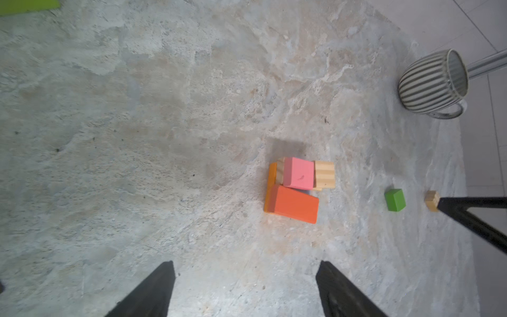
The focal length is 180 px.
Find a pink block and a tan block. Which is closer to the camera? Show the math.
Pink block: at (298, 168), depth: about 19.2 cm
Tan block: at (432, 198), depth: about 36.8 cm
Compare the depths: 19.2 < 36.8
Closer: pink block
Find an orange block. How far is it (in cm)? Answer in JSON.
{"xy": [291, 204], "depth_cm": 20.1}
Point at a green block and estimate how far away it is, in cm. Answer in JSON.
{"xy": [395, 198], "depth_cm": 31.0}
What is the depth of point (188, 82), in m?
0.198
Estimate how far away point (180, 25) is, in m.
0.201
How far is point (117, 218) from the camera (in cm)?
15.8
